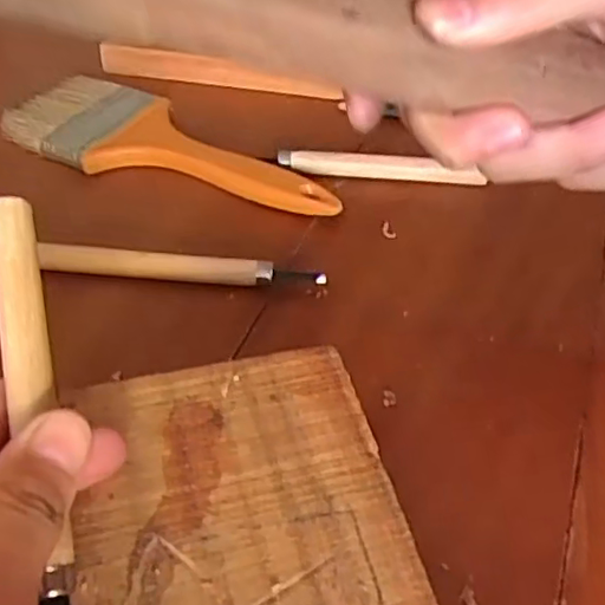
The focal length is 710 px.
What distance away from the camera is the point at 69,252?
311 millimetres

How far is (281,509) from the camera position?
7.52 inches

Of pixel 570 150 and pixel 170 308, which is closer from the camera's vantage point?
pixel 570 150

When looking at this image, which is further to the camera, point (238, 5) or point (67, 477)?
point (238, 5)

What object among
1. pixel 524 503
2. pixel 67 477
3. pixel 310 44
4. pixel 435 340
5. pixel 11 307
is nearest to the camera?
pixel 67 477

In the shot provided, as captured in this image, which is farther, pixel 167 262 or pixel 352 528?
pixel 167 262

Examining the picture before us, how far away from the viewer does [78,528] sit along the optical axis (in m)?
0.187

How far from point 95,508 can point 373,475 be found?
0.077 m

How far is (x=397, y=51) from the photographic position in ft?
0.688

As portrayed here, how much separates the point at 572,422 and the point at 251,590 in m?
0.146

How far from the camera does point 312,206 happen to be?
1.109ft

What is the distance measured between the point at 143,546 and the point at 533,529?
12.7cm

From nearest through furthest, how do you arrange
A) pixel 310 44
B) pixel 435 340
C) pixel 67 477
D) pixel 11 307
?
1. pixel 67 477
2. pixel 11 307
3. pixel 310 44
4. pixel 435 340

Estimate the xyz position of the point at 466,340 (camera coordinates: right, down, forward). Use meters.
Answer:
(0.067, 0.016, 0.289)

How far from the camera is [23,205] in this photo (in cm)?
19.9

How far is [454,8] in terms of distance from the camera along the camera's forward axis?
20.6 centimetres

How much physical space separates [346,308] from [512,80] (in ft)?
0.384

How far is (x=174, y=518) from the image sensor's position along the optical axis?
0.189 m

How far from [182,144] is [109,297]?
9.8cm

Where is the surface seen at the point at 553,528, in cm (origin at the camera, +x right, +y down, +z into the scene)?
(8.3, 7.4, 23.1)

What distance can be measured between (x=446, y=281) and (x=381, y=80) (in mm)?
117

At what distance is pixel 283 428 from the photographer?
210 millimetres

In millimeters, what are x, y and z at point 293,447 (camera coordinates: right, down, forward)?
(-3, 42, 205)
